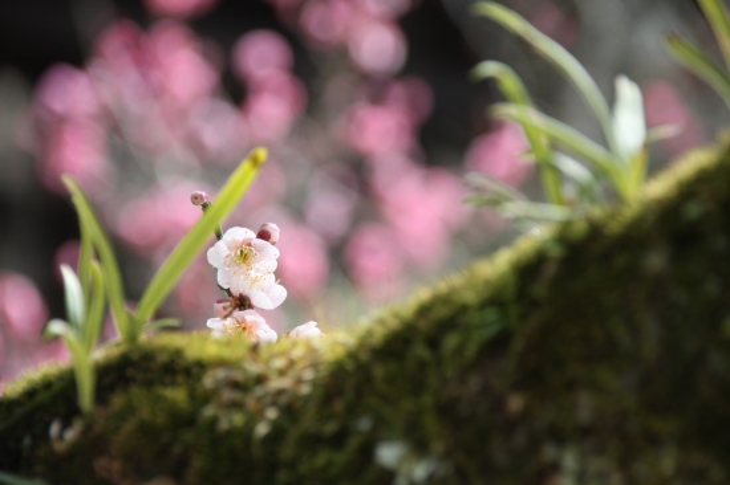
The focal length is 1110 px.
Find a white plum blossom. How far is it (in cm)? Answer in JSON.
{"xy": [243, 326], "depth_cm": 38.6}
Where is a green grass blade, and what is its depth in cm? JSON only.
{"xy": [198, 236], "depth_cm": 35.4}
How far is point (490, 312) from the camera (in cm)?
30.4
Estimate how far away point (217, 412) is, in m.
0.330
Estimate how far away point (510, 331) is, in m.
0.299
